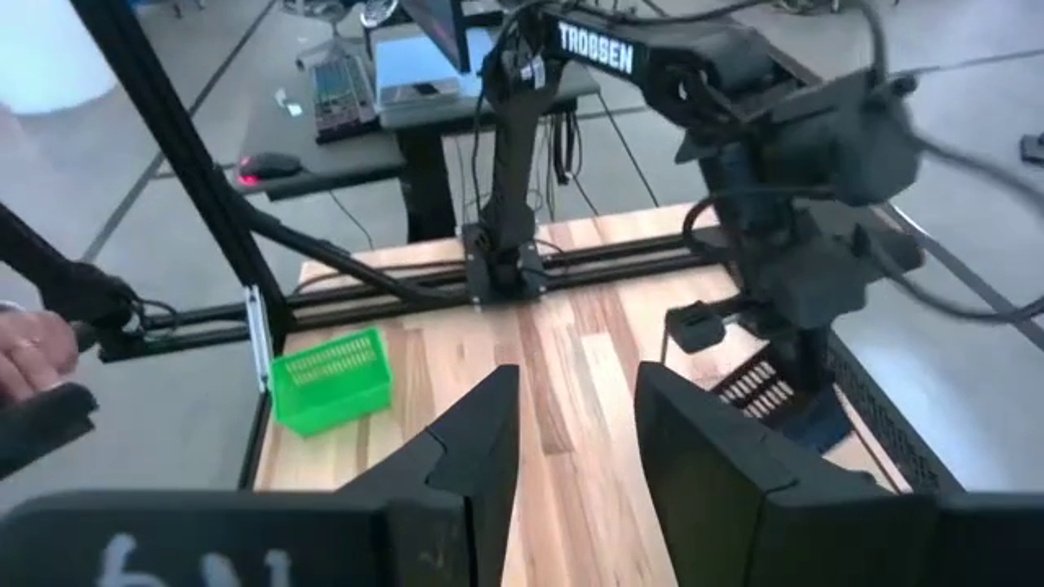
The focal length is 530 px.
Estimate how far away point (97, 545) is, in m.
0.035
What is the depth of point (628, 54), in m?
0.405
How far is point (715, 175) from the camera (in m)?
0.380
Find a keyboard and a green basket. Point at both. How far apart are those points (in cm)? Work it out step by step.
Keyboard: at (343, 90), depth ≈ 131.7 cm
Green basket: at (331, 380), depth ≈ 77.4 cm
Difference in the image plane ≈ 66.0 cm
Depth difference = 131.7 - 77.4 = 54.3 cm
Straight-line distance = sqrt(difference in the image plane^2 + depth difference^2) = sqrt(66.0^2 + 54.3^2) = 85.5 cm
